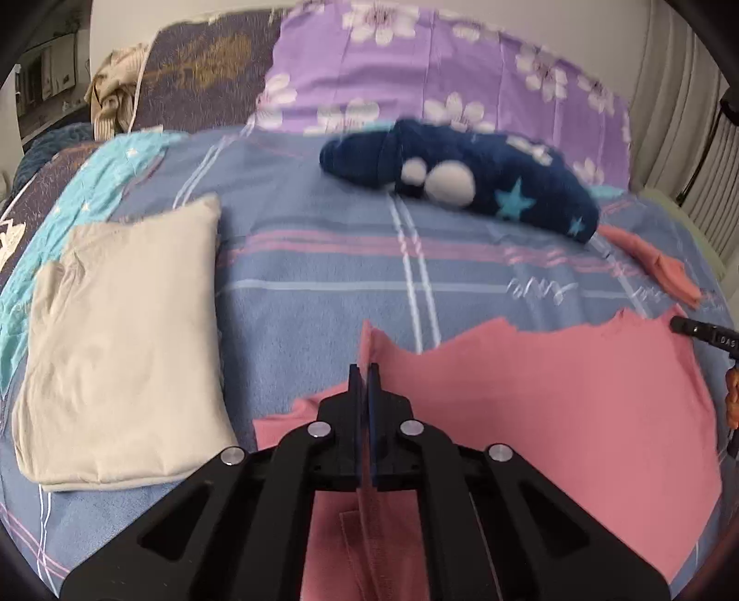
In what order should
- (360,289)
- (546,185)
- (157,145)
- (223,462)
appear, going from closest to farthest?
1. (223,462)
2. (360,289)
3. (546,185)
4. (157,145)

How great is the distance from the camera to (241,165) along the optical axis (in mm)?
278

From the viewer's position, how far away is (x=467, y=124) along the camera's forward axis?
694 mm

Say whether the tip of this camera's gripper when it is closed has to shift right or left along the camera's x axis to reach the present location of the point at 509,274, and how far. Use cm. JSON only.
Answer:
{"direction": "right", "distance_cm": 10.4}

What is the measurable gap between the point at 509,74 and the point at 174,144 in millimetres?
975

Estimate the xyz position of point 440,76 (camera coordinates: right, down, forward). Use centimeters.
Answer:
(22.3, -66.8, 63.6)

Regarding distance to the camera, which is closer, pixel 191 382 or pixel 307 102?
pixel 191 382

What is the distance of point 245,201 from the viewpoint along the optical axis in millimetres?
217

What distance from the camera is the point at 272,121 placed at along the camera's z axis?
0.622m

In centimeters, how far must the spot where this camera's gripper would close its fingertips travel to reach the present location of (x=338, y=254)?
8.1

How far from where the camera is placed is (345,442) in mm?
76

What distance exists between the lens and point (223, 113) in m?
0.607

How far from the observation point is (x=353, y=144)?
0.272 metres

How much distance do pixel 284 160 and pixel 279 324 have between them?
0.238 m

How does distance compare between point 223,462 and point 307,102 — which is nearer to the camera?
point 223,462

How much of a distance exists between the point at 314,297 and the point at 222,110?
0.803 m

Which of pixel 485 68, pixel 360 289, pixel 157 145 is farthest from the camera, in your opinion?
pixel 485 68

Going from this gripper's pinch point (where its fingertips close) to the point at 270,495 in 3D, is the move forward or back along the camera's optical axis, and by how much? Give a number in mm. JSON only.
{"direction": "back", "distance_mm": 80}

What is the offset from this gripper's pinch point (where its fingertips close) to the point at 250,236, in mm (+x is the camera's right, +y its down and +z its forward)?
(-81, -80, 54)

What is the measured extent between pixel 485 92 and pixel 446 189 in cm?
71.1

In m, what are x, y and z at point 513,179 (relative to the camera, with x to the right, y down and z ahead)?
(0.158, -0.129, 0.255)

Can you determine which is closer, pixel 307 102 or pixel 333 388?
pixel 333 388

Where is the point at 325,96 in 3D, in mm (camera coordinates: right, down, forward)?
(-113, -562, 633)

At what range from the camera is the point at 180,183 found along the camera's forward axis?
25.4 cm

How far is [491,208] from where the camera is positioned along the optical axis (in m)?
0.285

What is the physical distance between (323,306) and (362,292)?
0.079 feet

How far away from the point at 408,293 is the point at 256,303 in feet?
0.278
